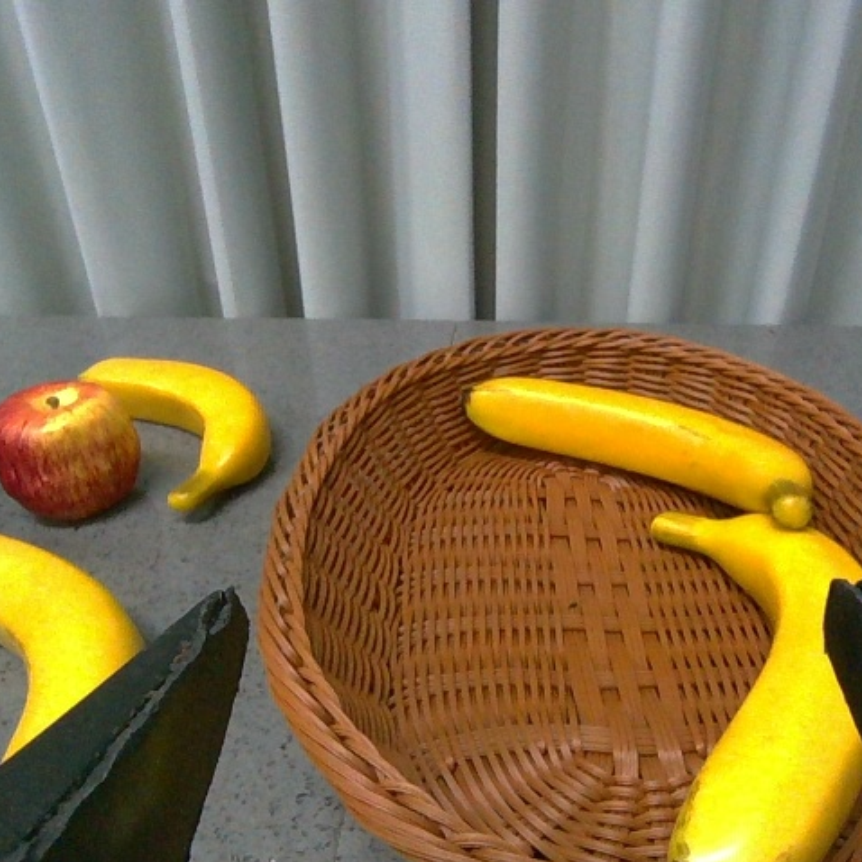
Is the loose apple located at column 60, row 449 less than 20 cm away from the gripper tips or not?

no

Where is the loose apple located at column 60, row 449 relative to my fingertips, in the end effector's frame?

left: 20.8 cm, down: 11.4 cm and forward: 23.3 cm

